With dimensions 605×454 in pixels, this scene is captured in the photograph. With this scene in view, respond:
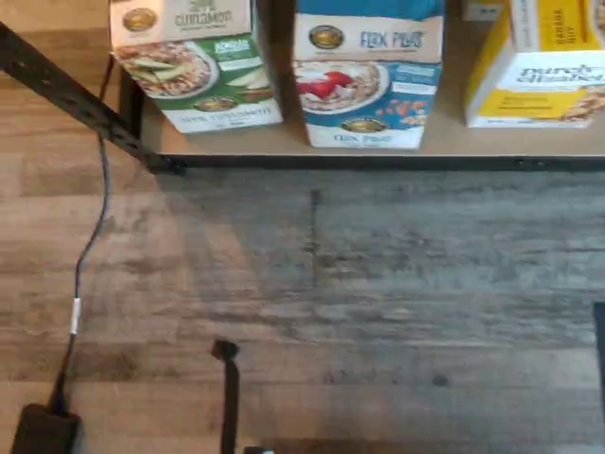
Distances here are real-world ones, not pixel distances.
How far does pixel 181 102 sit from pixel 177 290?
26.7cm

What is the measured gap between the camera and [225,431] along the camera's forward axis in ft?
2.38

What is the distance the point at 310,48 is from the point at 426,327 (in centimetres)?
38.7

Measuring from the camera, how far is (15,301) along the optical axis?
0.78 m

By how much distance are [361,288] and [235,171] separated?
0.23 m

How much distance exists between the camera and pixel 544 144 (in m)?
0.66

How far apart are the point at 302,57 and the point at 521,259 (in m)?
0.40

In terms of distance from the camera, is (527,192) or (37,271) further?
(37,271)

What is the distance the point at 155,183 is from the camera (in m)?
0.78

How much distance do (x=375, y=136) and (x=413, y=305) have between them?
0.23m

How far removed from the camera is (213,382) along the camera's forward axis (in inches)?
28.98

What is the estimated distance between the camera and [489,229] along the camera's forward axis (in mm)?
726

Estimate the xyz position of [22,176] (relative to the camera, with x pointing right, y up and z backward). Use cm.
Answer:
(-40.1, 8.5, -79.8)

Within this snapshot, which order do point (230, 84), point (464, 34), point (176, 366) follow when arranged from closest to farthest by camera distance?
1. point (230, 84)
2. point (464, 34)
3. point (176, 366)

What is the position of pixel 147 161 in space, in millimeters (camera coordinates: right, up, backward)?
(-204, 95, -716)

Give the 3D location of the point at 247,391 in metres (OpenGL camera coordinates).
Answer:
(-0.081, -0.196, -0.730)

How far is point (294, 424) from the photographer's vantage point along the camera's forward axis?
0.72 m

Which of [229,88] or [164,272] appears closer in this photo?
[229,88]

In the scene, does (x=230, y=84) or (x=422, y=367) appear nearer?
(x=230, y=84)

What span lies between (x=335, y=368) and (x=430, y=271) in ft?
0.56

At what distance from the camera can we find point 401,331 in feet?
2.36

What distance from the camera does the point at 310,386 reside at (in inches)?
28.42

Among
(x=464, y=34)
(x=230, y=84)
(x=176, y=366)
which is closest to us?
(x=230, y=84)
